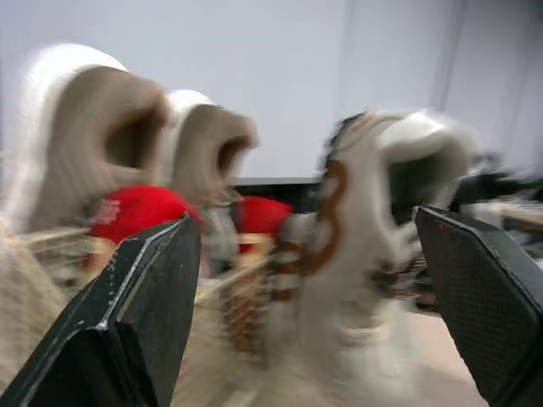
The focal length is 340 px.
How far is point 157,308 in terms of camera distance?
0.215 ft

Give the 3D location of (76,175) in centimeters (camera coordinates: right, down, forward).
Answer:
(-13.2, -1.6, 22.0)

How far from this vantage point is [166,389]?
0.226 feet

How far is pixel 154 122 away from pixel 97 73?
0.175 ft

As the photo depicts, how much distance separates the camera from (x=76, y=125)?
0.220 metres

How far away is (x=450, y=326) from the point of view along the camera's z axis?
0.274 ft

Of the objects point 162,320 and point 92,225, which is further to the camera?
point 92,225

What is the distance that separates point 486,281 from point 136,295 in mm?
69

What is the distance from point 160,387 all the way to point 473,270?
7.0cm

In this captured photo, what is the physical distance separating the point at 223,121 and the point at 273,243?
5.34 inches

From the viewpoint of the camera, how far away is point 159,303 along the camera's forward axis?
0.066m

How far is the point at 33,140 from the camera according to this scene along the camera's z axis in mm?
214

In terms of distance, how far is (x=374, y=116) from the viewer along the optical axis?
0.218m

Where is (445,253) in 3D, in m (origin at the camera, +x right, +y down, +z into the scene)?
(0.044, 0.014, 0.084)

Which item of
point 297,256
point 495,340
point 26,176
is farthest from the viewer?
point 297,256

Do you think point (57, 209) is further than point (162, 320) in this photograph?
Yes

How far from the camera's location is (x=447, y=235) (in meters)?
0.083

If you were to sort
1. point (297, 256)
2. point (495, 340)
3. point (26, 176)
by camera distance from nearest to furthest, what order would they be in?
point (495, 340), point (26, 176), point (297, 256)

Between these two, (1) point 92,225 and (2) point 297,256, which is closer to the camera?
(1) point 92,225

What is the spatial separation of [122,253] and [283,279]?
26.5 cm

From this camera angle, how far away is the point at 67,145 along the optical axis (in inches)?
8.56

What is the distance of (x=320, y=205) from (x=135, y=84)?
0.530ft

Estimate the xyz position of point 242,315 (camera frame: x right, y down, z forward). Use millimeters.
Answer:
(-33, 121, 345)
